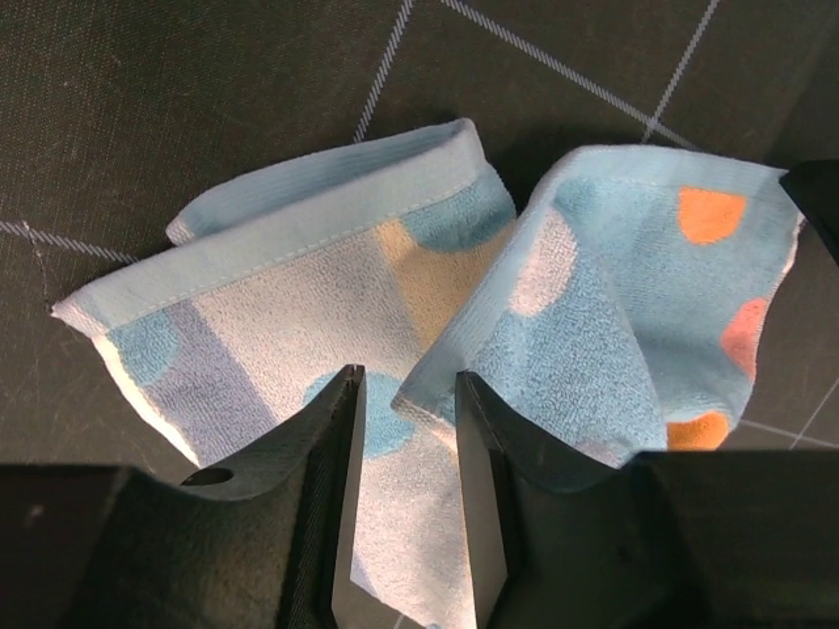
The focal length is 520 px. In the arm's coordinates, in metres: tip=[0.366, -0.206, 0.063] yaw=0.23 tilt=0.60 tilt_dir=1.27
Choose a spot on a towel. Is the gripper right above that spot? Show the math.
Towel: pixel (607, 308)
Spot straight below the gripper: (409, 380)
Error right in the picture ≈ 0.072 m
Error up in the picture ≈ 0.012 m
Picture right, in the arm's axes = (cos(yaw), sin(yaw)) = (cos(0.23), sin(0.23)) = (0.974, 0.228)
Picture up, in the arm's axes = (-sin(yaw), cos(yaw)) = (-0.228, 0.974)
Move = error right × picture right + error up × picture up = 0.072 × (0.974, 0.228) + 0.012 × (-0.228, 0.974) = (0.067, 0.028) m
Goal = tip + move = (0.366, -0.206) + (0.067, 0.028) = (0.433, -0.178) m
Distance to move = √(0.067² + 0.028²) = 0.073 m
Lined up (within 0.02 m)? 0.073 ≥ 0.02, so no
